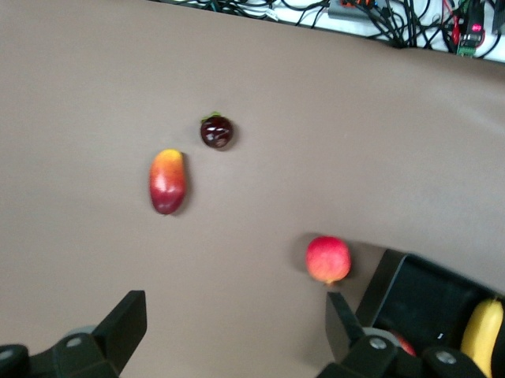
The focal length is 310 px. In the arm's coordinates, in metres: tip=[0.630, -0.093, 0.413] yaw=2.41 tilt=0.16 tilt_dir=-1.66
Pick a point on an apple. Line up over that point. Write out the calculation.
Apple: pixel (327, 256)
Spot straight below the gripper: (271, 233)
Error right in the image ≈ 0.094 m
Error up in the image ≈ -0.031 m
Image right, in the arm's axes = (cos(yaw), sin(yaw)) = (cos(2.41), sin(2.41)) = (-0.744, 0.668)
Image up, in the arm's axes = (-sin(yaw), cos(yaw)) = (-0.668, -0.744)
Move = error right × image right + error up × image up = 0.094 × (-0.744, 0.668) + (-0.031) × (-0.668, -0.744) = (-0.049, 0.086) m
Goal = tip + move = (0.630, -0.093) + (-0.049, 0.086) = (0.581, -0.007) m
Distance to move = √((-0.049)² + 0.086²) = 0.099 m
Already lined up (within 0.02 m)? 0.099 ≥ 0.02, so no
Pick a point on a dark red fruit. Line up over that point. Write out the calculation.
Dark red fruit: pixel (216, 130)
Spot straight below the gripper: (271, 233)
Error right in the image ≈ -0.091 m
Error up in the image ≈ 0.187 m
Image right, in the arm's axes = (cos(yaw), sin(yaw)) = (cos(2.41), sin(2.41)) = (-0.744, 0.668)
Image up, in the arm's axes = (-sin(yaw), cos(yaw)) = (-0.668, -0.744)
Move = error right × image right + error up × image up = -0.091 × (-0.744, 0.668) + 0.187 × (-0.668, -0.744) = (-0.057, -0.200) m
Goal = tip + move = (0.630, -0.093) + (-0.057, -0.200) = (0.573, -0.293) m
Distance to move = √((-0.057)² + (-0.200)²) = 0.208 m
Already lined up (within 0.02 m)? 0.208 ≥ 0.02, so no
